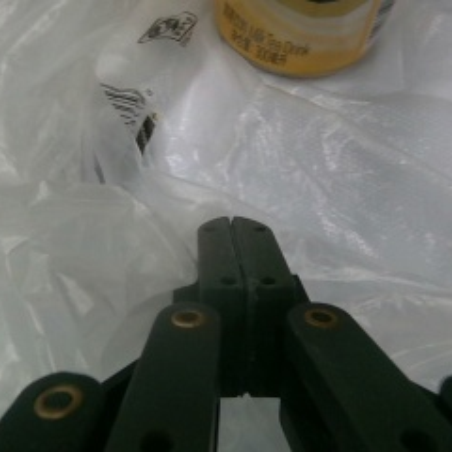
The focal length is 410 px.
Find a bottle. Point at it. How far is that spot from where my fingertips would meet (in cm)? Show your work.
Where the fingertips would meet: at (227, 253), depth ≈ 11.4 cm
Bottle: at (302, 38), depth ≈ 12.5 cm
Forward = object depth - fingertip depth = 12.5 - 11.4 = 1.1 cm
Right of the fingertips ≈ 2.4 cm
Down from the fingertips ≈ -6.5 cm
Distance = sqrt(forward^2 + right^2 + down^2) = sqrt(1.1^2 + 2.4^2 + (-6.5)^2) = 7.0 cm
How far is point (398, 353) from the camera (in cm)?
11.8
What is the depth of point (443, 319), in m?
0.122
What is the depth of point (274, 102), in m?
0.148
